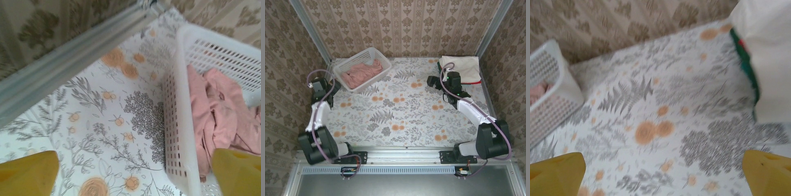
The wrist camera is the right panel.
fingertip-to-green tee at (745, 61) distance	25cm.
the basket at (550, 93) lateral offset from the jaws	23cm to the left.
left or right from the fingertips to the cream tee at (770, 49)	Right.
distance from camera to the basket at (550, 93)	33cm.
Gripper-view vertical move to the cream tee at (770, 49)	Up.
